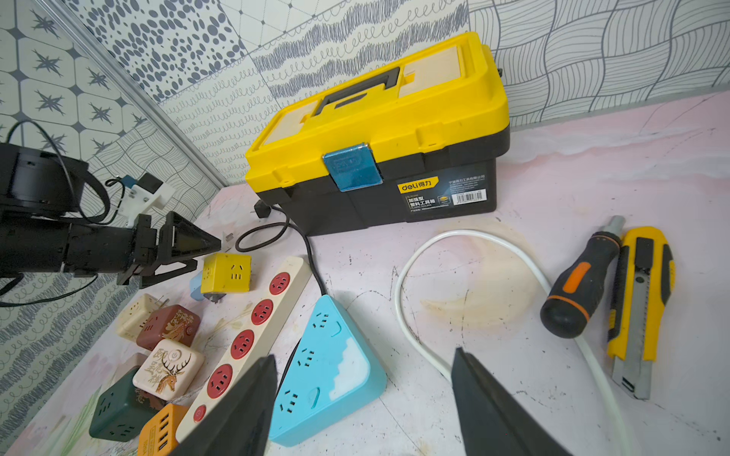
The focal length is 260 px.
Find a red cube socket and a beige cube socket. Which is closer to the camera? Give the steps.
Red cube socket: at (173, 323), depth: about 41.8 cm
Beige cube socket: at (165, 374), depth: about 33.7 cm
Comparison: 33.7 < 41.8
Closer to the camera: beige cube socket
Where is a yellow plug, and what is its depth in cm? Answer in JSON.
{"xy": [226, 268], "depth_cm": 42.2}
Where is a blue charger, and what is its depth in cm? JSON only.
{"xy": [335, 376], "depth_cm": 25.9}
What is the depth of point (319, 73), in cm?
51.5
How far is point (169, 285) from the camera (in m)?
0.59
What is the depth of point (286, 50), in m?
0.50
